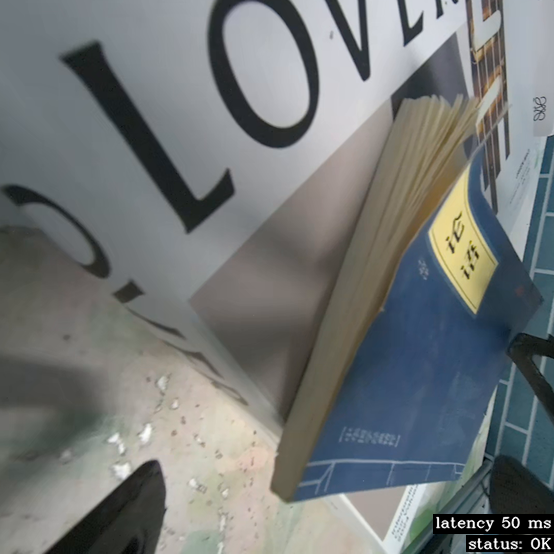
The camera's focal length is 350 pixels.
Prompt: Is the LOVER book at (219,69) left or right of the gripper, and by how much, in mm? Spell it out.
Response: Twenty-two millimetres to the left

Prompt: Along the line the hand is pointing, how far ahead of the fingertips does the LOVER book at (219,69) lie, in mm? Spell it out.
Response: Twenty-five millimetres

